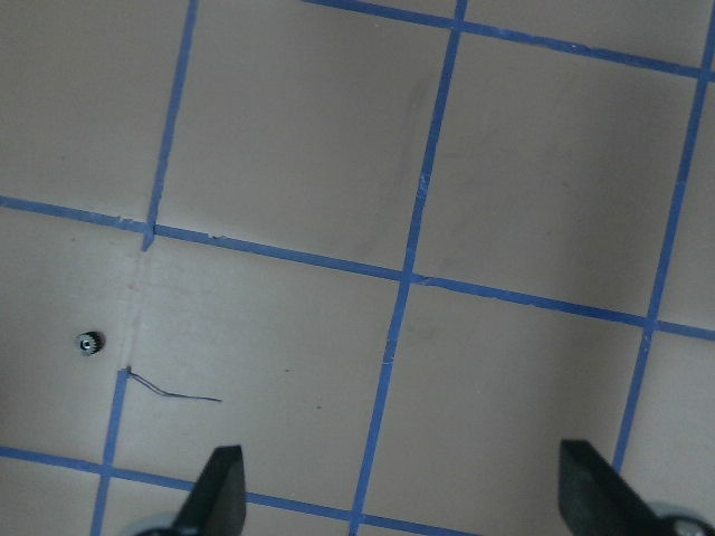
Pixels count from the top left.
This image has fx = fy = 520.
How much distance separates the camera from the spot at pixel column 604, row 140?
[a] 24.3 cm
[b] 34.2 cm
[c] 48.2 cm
c
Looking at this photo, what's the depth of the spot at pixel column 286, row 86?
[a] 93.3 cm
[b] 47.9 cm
b
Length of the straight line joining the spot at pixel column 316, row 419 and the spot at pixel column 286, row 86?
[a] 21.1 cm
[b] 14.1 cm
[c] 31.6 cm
c
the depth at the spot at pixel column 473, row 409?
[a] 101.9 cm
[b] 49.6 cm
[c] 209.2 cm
b
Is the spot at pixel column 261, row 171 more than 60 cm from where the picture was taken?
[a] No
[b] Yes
a
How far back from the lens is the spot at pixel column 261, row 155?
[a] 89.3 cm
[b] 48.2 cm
b
